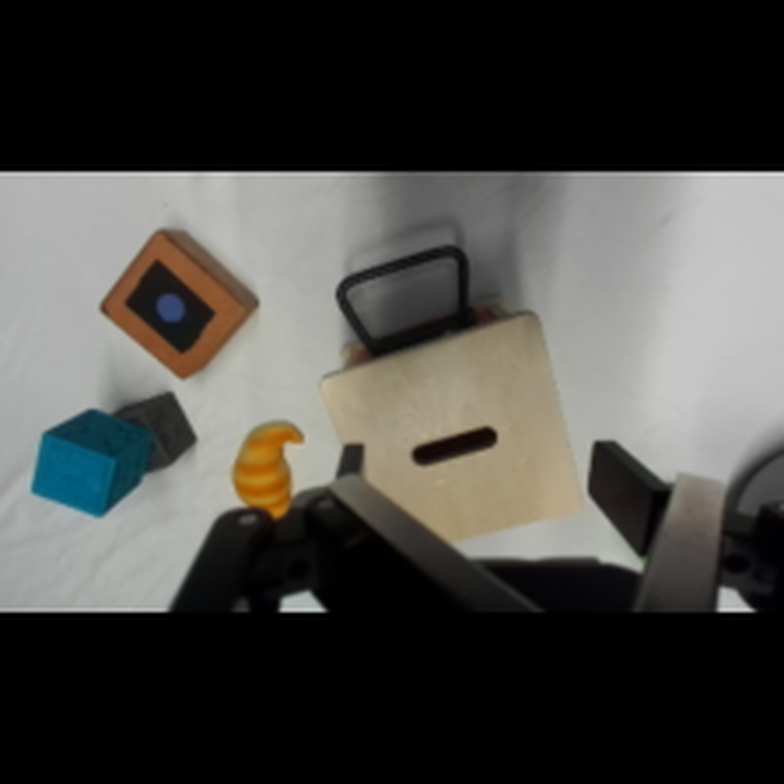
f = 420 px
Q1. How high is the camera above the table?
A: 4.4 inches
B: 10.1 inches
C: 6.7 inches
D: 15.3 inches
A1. D

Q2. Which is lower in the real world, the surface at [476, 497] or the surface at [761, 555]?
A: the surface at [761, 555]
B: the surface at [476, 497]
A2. B

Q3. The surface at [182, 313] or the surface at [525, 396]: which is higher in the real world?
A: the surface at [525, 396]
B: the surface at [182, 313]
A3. A

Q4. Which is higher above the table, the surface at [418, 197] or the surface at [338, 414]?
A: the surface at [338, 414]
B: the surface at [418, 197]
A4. A

